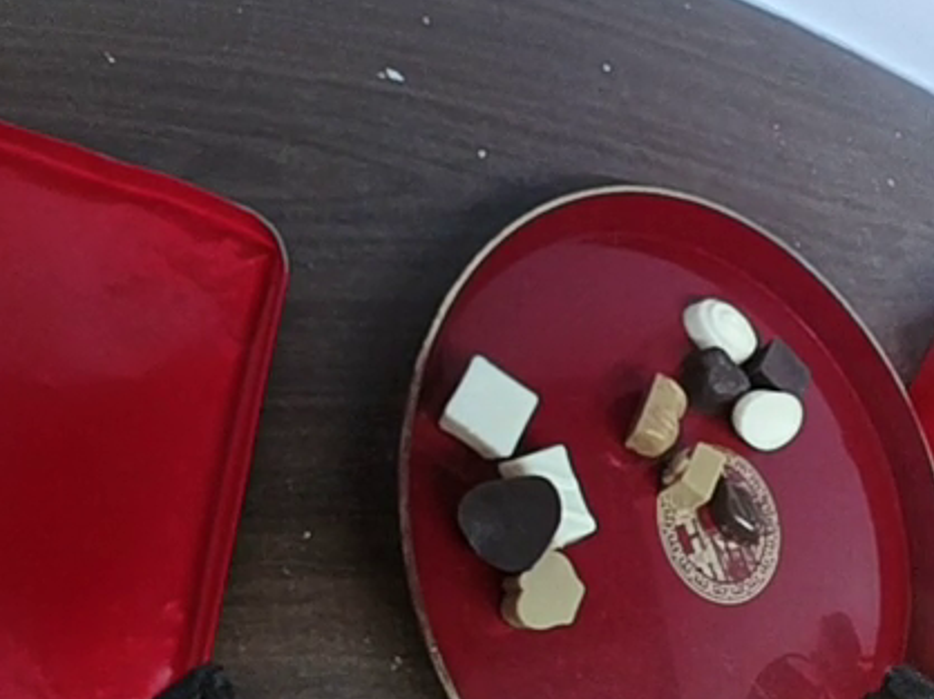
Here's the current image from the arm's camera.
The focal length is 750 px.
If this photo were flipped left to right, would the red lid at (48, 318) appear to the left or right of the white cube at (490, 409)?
Right.
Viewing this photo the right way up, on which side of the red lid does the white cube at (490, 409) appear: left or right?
Right.
